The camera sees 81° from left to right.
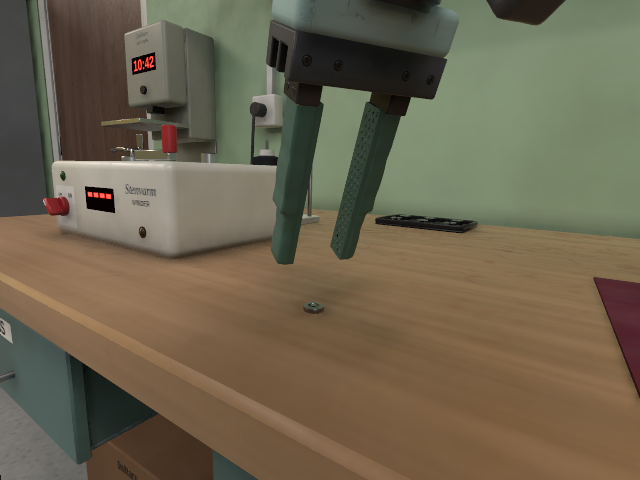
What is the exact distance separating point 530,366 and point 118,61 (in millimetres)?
1728

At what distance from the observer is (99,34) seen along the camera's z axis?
1.508 metres

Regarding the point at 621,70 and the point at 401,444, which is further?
the point at 621,70

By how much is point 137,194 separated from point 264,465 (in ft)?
1.086

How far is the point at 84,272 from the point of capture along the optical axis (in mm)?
332

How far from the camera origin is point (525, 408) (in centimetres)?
15.2

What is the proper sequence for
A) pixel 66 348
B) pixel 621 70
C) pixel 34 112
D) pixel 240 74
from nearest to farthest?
pixel 66 348
pixel 621 70
pixel 240 74
pixel 34 112

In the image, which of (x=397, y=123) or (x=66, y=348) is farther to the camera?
(x=66, y=348)

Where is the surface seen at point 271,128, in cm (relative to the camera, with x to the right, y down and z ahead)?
(-13.4, -30.8, 102.9)

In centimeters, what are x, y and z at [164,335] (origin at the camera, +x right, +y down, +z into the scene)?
(-8.8, 5.4, 21.0)

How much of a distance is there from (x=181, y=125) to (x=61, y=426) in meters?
0.898

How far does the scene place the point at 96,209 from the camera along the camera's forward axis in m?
0.452

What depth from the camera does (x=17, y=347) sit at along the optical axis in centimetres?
35.7

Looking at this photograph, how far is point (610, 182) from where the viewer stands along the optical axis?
0.623m

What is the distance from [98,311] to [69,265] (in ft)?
0.482

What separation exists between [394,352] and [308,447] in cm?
7.9

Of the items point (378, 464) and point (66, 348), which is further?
point (66, 348)

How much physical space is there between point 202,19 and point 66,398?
115.7cm

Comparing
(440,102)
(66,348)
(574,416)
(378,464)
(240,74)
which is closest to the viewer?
(378,464)

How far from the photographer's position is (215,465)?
191mm

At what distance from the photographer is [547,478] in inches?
4.60

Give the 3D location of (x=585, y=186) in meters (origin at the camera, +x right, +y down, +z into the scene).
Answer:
(0.459, -0.092, 0.643)

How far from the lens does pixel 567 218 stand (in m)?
0.664
